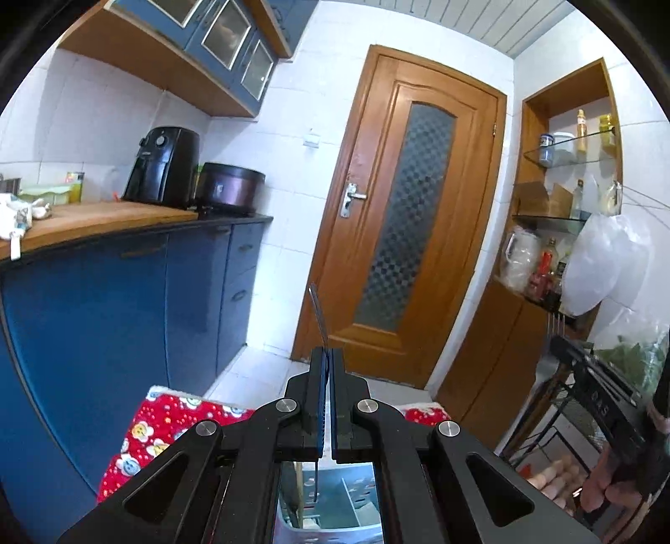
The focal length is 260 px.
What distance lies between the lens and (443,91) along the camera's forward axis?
1.023m

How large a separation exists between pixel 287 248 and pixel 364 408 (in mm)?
1310

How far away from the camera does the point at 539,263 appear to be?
2.813 ft

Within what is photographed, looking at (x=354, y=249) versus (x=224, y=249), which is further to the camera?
(x=354, y=249)

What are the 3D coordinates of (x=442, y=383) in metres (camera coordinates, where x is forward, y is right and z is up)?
(1.330, 0.654, -0.558)

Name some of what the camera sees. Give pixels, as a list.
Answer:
- fork [316, 312]
- utensil caddy [330, 508]

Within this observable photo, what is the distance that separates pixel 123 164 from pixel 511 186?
1.824 meters

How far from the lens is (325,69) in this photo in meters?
1.046

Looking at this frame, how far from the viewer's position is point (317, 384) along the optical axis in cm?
8.9

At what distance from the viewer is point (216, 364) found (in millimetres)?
1090

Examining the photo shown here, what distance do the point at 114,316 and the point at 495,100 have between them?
1.929m

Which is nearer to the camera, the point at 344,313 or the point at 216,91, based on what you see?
the point at 216,91

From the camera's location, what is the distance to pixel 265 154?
3.967 feet

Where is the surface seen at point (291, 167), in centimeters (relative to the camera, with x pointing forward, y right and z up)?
(122.2, -19.7, 61.6)

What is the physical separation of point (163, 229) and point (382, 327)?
47.34 inches

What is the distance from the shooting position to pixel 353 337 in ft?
4.745

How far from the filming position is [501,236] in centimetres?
111.9

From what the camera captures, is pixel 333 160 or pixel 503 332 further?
pixel 333 160
